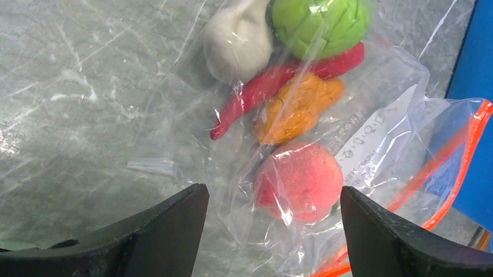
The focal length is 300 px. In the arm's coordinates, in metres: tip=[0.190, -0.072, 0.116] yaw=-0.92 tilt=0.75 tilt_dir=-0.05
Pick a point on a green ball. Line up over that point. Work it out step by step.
Green ball: at (321, 16)
Spot straight below the gripper: (206, 136)
Error right in the image ≈ 0.063 m
Error up in the image ≈ 0.088 m
Image right, in the arm's axes = (cos(yaw), sin(yaw)) = (cos(-0.92), sin(-0.92)) = (0.606, -0.796)
Image up, in the arm's axes = (-sin(yaw), cos(yaw)) = (0.796, 0.606)
Move = error right × image right + error up × image up = 0.063 × (0.606, -0.796) + 0.088 × (0.796, 0.606) = (0.108, 0.003) m
Target = tip + move = (0.190, -0.072) + (0.108, 0.003) = (0.298, -0.069) m
Distance to move = √(0.108² + 0.003²) = 0.108 m
Lined up to begin with (within 0.02 m)? 0.108 ≥ 0.02, so no
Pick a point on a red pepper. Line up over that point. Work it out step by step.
Red pepper: at (260, 89)
Spot straight below the gripper: (206, 136)
Error right in the image ≈ 0.038 m
Error up in the image ≈ 0.038 m
Image right, in the arm's axes = (cos(yaw), sin(yaw)) = (cos(-0.92), sin(-0.92)) = (0.606, -0.796)
Image up, in the arm's axes = (-sin(yaw), cos(yaw)) = (0.796, 0.606)
Move = error right × image right + error up × image up = 0.038 × (0.606, -0.796) + 0.038 × (0.796, 0.606) = (0.053, -0.007) m
Target = tip + move = (0.190, -0.072) + (0.053, -0.007) = (0.243, -0.079) m
Distance to move = √(0.053² + (-0.007)²) = 0.053 m
Lined up to begin with (within 0.02 m)? 0.053 ≥ 0.02, so no
